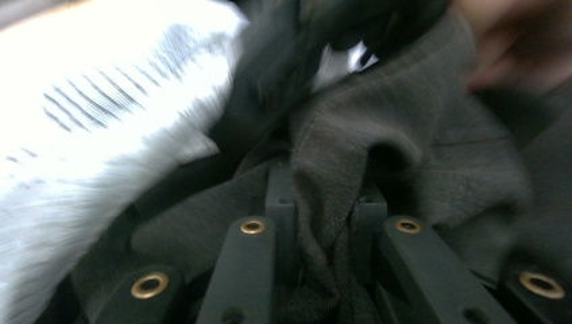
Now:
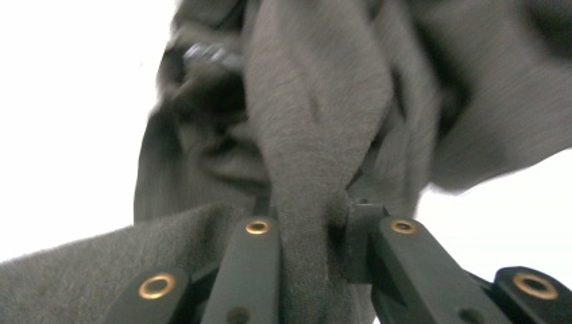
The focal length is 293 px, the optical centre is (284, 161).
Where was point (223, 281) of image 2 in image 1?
on the gripper
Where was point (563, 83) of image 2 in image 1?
out of view
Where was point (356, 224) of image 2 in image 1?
moved
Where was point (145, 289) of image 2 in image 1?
on the gripper
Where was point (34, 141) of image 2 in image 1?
out of view
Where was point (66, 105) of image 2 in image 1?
out of view
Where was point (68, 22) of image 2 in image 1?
out of view
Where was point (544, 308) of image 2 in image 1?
on the gripper
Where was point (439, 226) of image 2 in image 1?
out of view
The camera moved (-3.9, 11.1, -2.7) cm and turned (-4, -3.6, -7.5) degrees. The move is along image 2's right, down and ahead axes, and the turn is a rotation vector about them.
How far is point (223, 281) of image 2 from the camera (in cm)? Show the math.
Match in image 1: it moves with the camera, so can't triangulate
Depth ≈ 5.6 cm
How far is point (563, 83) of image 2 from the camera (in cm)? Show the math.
Match in image 1: out of view, so can't triangulate
Depth ≈ 10.6 cm
